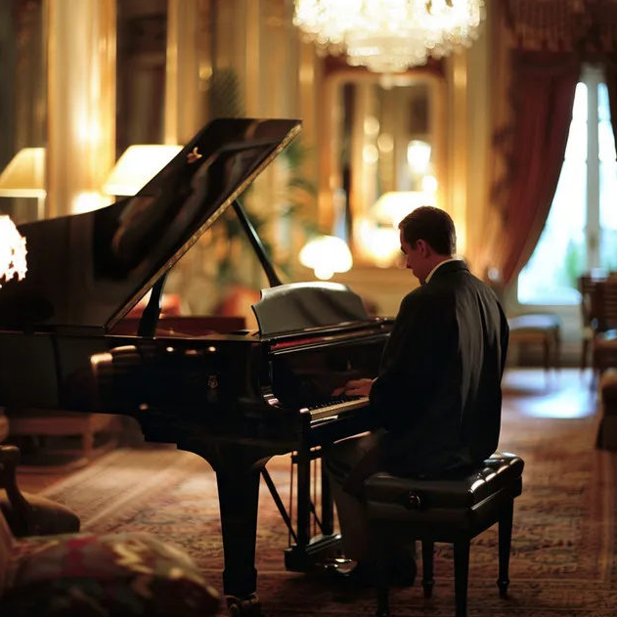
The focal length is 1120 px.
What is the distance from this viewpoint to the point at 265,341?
3.46 meters

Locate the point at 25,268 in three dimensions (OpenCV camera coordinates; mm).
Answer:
(-1044, -148, 4139)

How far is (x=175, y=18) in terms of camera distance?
933 cm

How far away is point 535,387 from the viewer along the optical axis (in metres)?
9.90

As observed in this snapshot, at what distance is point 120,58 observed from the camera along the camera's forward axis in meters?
8.33

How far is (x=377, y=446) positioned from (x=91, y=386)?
958 mm

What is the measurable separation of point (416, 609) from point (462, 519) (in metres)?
0.52

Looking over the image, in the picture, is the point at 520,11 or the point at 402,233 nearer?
the point at 402,233

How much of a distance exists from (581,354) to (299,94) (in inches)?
149

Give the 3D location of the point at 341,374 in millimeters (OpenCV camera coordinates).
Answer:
(115, 229, 3865)

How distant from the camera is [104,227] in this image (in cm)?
407

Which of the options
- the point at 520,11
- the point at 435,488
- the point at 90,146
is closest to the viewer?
the point at 435,488

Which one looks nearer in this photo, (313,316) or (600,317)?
(313,316)

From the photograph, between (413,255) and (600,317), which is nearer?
(413,255)

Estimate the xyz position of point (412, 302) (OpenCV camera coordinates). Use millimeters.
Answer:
(316, -18, 3420)

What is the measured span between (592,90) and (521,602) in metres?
8.30

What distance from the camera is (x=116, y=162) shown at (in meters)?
8.11

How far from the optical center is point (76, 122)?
7345 mm

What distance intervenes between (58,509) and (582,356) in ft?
25.0

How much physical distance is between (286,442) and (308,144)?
26.2 feet

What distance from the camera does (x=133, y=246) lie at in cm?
391

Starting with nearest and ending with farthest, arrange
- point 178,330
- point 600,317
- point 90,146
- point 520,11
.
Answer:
point 178,330
point 90,146
point 600,317
point 520,11

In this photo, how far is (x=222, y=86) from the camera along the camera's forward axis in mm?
10068
